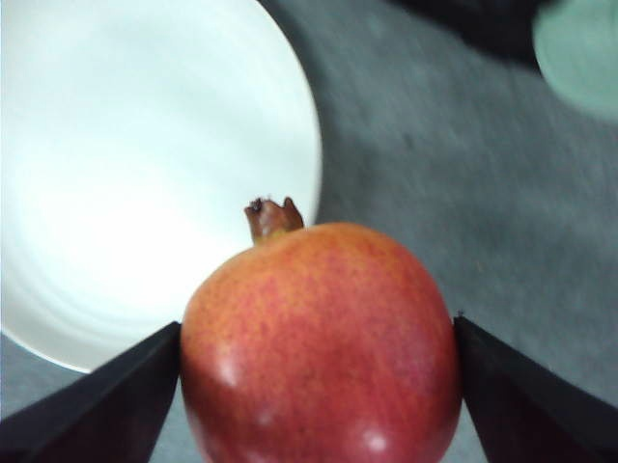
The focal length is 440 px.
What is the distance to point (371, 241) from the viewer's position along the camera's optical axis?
0.11 metres

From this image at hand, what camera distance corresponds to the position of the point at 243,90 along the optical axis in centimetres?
21.9

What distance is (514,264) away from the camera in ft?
0.68

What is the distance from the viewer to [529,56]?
0.20 metres

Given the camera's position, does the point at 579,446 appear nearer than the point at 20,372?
Yes

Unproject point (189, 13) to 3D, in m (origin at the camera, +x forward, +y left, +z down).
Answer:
(0.215, 0.062, -0.106)

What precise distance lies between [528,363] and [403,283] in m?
0.03

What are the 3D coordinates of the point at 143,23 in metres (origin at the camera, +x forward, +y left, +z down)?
(0.222, 0.088, -0.105)

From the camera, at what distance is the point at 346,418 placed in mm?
91

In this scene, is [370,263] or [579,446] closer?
[579,446]

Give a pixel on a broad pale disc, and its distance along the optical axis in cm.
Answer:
(145, 164), 22.7 cm

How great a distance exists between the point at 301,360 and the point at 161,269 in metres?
0.15

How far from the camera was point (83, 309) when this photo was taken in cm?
22.7

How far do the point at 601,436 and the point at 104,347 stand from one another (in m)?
0.21

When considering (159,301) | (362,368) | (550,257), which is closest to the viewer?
(362,368)

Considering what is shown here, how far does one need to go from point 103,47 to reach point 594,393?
29.4cm

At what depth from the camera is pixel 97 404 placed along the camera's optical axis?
82 mm

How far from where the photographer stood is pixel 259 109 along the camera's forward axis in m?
0.22
